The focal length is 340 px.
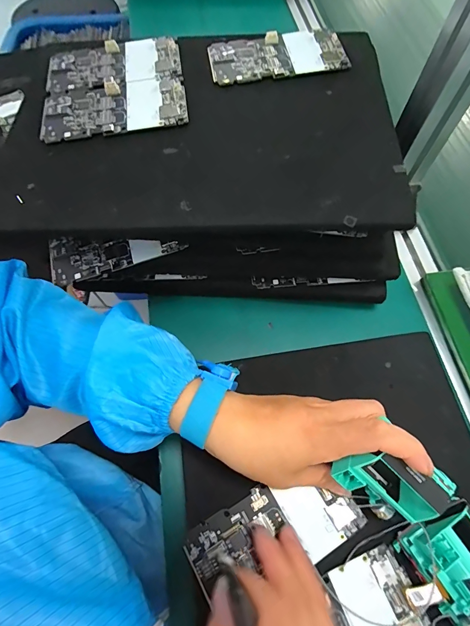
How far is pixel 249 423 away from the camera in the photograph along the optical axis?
0.237 metres

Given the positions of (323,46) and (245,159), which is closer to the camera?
(245,159)

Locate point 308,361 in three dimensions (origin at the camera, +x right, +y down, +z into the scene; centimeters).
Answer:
(6.9, 4.6, 31.8)

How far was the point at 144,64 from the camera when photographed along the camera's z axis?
0.328 meters

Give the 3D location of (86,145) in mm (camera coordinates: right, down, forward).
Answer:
(-132, -148, 297)

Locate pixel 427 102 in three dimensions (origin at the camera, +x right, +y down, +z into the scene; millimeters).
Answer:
(181, -198, 316)

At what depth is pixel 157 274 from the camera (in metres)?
0.345

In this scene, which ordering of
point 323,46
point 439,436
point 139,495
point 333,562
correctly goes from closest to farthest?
point 333,562
point 439,436
point 323,46
point 139,495

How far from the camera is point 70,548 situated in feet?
0.662

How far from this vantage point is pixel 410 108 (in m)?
0.341

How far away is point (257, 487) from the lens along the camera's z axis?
0.272 metres

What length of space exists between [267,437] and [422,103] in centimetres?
34.1

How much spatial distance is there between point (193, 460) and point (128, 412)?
82mm

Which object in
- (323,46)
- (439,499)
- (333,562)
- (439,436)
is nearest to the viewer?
(439,499)

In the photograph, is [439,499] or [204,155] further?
[204,155]

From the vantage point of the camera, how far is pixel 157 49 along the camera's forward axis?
0.336m

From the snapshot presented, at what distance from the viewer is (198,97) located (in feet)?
1.030

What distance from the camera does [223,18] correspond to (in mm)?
621

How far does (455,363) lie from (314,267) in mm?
180

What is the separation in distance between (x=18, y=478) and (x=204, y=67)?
1.225 ft

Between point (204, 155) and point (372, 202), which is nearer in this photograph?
point (372, 202)

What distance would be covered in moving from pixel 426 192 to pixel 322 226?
0.512 meters

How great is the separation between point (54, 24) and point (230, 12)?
40.6cm
